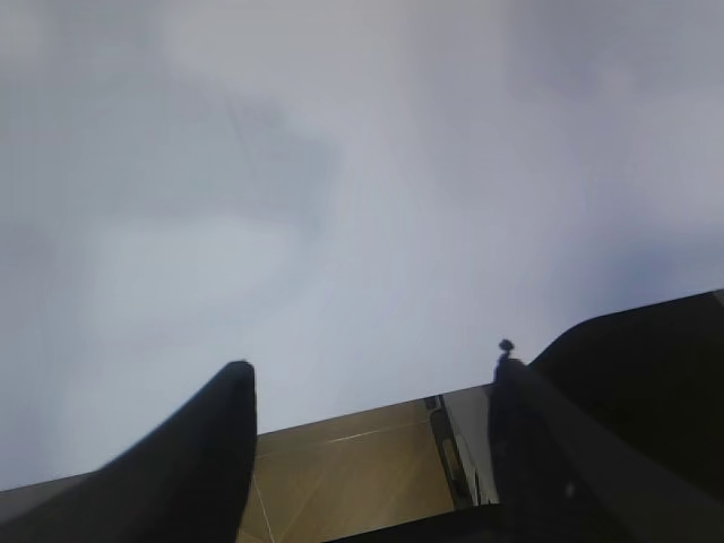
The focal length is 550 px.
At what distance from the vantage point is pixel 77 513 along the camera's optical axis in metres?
0.067

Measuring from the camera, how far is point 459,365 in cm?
31.7

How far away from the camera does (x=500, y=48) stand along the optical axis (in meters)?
0.287

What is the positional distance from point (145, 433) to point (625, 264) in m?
0.291

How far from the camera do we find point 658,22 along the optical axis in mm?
281

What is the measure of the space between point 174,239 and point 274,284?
2.40 inches

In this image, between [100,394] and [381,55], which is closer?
[381,55]

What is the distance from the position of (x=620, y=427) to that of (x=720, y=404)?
0.178 ft

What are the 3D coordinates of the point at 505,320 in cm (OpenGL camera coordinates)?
(8.0, -3.8, -31.2)

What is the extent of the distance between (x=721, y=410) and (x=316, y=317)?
0.229 metres

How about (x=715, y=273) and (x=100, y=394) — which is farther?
(x=100, y=394)

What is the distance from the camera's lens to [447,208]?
0.303 m

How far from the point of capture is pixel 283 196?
30.6 centimetres

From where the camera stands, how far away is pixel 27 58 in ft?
0.979

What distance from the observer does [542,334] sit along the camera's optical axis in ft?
1.024

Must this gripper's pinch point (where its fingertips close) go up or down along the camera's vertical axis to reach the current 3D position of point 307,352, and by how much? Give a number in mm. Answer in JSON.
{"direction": "down", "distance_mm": 26}

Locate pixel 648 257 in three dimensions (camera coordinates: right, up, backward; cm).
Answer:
(15.4, -0.2, -30.2)

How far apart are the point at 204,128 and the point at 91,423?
18.8 centimetres

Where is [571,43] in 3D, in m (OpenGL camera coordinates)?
(0.106, 0.106, -0.285)

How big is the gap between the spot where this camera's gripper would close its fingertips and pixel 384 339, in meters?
0.198

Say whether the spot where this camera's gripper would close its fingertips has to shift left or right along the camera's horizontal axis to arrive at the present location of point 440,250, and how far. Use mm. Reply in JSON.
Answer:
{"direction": "right", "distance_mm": 41}

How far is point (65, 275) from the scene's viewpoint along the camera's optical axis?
1.048ft

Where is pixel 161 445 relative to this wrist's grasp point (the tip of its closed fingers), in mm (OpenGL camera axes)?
(-32, 3, 36)

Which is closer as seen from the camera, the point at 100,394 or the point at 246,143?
the point at 246,143

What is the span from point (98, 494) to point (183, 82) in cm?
26.4
